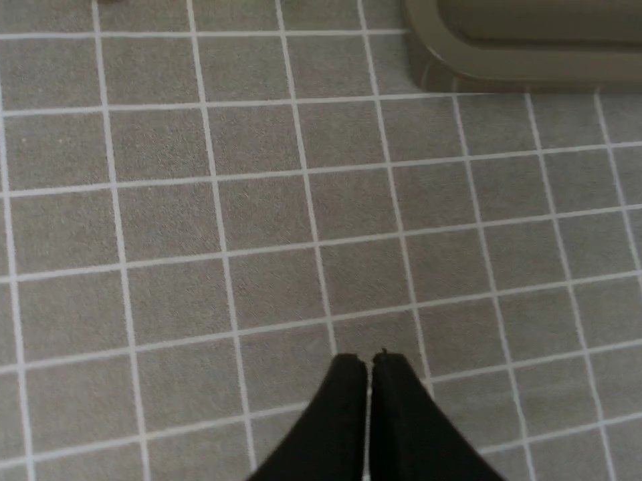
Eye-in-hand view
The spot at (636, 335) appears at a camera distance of 13.7 inches.
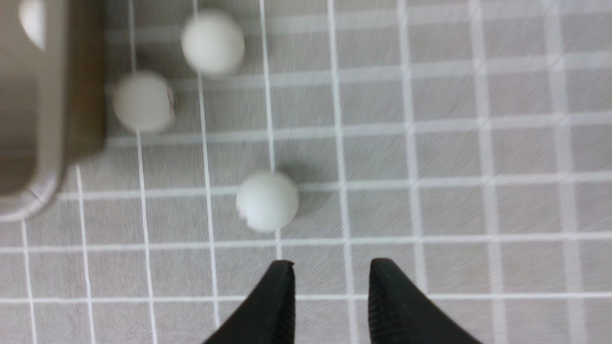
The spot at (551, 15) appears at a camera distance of 11.4 inches.
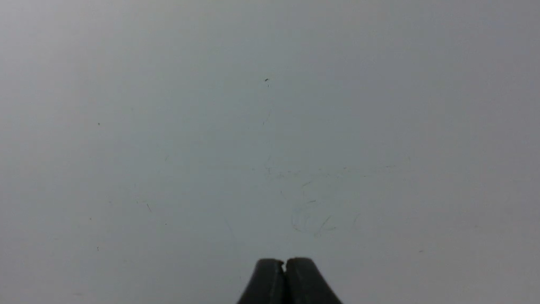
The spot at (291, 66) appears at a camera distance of 23.2 inches.
